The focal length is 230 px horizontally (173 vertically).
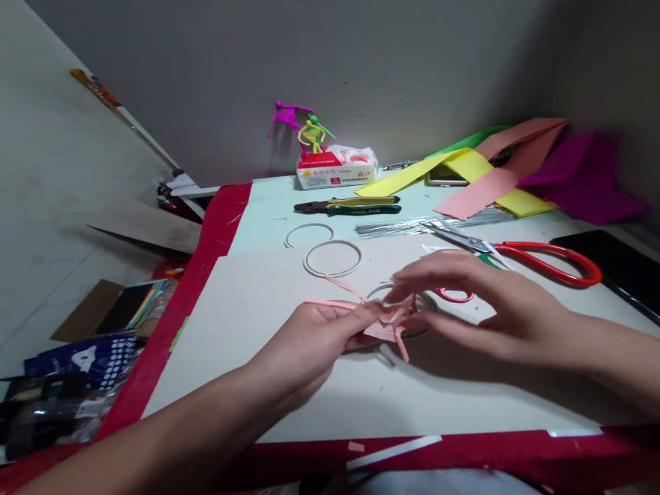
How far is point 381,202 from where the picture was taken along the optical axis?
0.435 metres

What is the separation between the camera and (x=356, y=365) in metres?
0.224

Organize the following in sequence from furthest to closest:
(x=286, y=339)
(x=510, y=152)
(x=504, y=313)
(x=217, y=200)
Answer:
(x=217, y=200), (x=510, y=152), (x=286, y=339), (x=504, y=313)

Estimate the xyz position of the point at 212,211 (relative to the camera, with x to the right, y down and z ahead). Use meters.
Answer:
(-0.261, -0.107, 0.551)

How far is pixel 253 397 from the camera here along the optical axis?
5.75 inches

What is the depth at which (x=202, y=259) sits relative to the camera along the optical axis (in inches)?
16.20

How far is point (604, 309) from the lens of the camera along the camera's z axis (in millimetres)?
213

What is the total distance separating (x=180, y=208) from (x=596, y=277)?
1910 millimetres

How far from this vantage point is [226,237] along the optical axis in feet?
1.470

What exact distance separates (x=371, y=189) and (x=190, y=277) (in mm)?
393

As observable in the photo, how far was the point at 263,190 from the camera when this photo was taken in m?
0.544

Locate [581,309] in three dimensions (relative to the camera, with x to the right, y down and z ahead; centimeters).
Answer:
(26.6, 8.6, 21.8)

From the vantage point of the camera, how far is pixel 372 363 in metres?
0.222

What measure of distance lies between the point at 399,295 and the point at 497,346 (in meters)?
0.072

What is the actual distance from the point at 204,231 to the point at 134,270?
1188 mm

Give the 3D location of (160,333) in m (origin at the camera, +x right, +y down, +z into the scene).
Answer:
(-0.213, 0.147, 0.309)

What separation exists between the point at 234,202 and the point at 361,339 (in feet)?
1.576

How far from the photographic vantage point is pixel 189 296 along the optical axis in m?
0.344

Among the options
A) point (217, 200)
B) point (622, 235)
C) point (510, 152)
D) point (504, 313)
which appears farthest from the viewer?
point (217, 200)

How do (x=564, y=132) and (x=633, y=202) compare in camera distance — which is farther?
(x=564, y=132)

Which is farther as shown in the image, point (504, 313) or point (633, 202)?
point (633, 202)

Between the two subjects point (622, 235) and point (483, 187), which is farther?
point (483, 187)

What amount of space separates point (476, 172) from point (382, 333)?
0.460 metres
